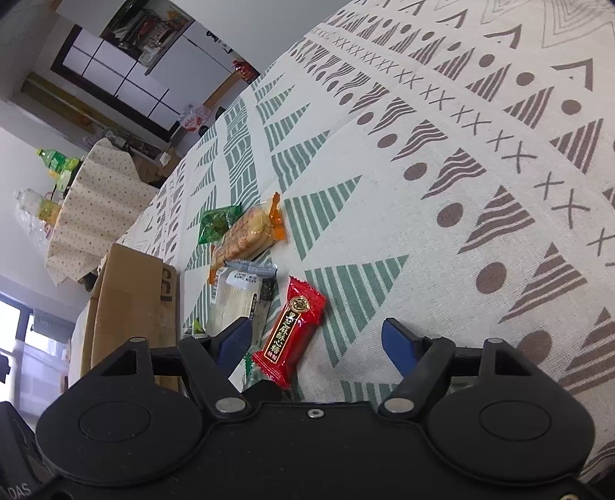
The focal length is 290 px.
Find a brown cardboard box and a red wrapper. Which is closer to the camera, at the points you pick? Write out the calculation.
Brown cardboard box: at (133, 301), depth ≈ 26.6 cm
Red wrapper: at (298, 320), depth ≈ 17.7 cm
Depths: 17.7 < 26.6
Closer: red wrapper
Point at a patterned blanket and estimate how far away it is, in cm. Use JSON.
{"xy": [434, 144], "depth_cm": 17.9}
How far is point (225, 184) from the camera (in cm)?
38.6
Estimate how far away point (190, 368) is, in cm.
7.0
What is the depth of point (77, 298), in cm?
131.7
